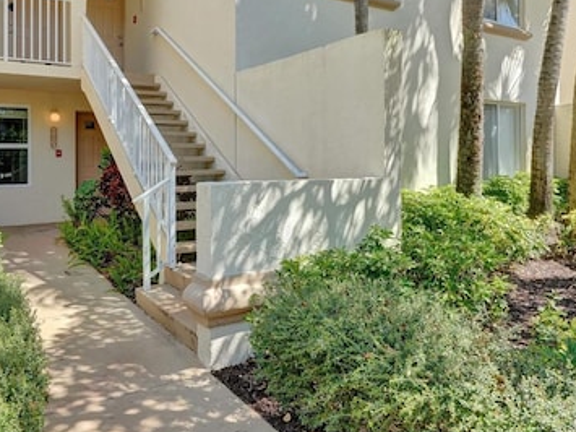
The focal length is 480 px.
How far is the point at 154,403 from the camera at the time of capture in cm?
355

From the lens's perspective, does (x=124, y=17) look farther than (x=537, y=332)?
Yes

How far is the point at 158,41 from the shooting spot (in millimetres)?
9065

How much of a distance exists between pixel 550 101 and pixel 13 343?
27.5 ft

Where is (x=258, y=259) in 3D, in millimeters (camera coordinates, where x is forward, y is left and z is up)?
(4349, 279, -372)

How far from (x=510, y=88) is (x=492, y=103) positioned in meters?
0.63

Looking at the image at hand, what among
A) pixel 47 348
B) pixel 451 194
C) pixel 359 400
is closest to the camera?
pixel 359 400

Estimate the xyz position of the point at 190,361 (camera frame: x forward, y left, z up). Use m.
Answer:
(4.20, 0.86, -1.24)

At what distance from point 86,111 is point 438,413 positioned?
9.77 metres

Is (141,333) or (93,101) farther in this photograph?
(93,101)

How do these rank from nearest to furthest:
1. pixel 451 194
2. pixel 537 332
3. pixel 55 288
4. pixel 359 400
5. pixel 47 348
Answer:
pixel 359 400, pixel 537 332, pixel 47 348, pixel 55 288, pixel 451 194

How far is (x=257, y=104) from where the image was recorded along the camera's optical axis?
22.1 feet

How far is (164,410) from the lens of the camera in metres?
3.47

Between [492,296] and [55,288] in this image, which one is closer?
[492,296]

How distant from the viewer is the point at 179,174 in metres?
6.88

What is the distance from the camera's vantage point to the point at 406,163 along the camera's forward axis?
8395 mm

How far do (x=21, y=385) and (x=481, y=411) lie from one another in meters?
2.19

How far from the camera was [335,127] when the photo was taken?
5.75 meters

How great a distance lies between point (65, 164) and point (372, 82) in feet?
24.3

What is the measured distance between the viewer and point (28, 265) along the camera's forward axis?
6671mm

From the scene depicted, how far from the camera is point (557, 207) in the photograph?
9283 mm

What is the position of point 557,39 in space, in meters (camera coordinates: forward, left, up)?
(8.01, -4.37, 2.91)

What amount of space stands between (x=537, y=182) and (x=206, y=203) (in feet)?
20.9
